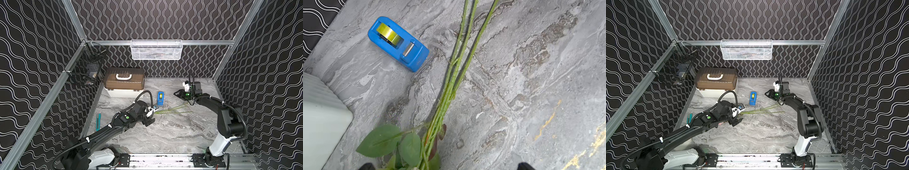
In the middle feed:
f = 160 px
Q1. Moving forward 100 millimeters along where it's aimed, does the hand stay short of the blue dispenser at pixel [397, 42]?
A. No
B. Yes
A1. B

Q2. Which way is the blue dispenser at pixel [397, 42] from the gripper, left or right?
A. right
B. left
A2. B

